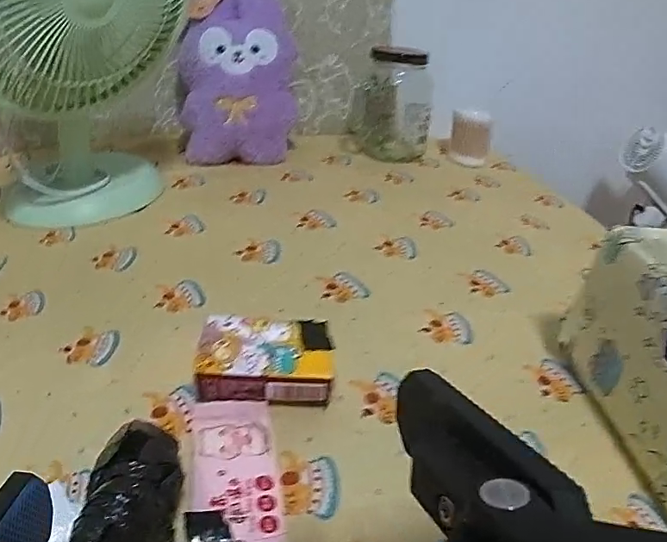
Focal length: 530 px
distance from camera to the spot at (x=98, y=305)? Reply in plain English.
0.347 m or so.
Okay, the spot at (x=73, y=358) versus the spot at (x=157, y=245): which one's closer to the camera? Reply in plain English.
The spot at (x=73, y=358).
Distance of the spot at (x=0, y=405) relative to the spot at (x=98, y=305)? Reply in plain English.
Looks like 0.111 m.
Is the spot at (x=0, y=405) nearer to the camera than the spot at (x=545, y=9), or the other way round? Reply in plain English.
The spot at (x=0, y=405), I think.
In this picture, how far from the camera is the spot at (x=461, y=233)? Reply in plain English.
Estimated at 0.495 m.
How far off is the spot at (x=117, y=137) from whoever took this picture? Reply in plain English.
Roughly 0.659 m from the viewpoint.
